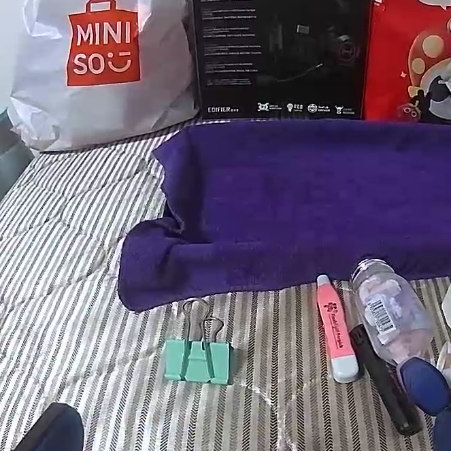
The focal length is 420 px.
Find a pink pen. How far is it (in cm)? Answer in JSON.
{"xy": [343, 360], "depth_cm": 25.9}
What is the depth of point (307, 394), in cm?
25.4
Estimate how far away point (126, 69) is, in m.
0.40
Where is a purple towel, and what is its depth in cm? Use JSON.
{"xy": [271, 206], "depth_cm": 37.9}
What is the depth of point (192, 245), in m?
0.29
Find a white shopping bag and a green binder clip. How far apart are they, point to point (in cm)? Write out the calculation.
White shopping bag: at (105, 52), depth ~ 38.2 cm
Green binder clip: at (203, 360), depth ~ 26.1 cm
Difference in the image plane ~ 33.0 cm
Depth difference = 38.2 - 26.1 = 12.1 cm
Total distance = sqrt(difference in the image plane**2 + depth difference**2) = sqrt(33.0**2 + 12.1**2) = 35.1 cm
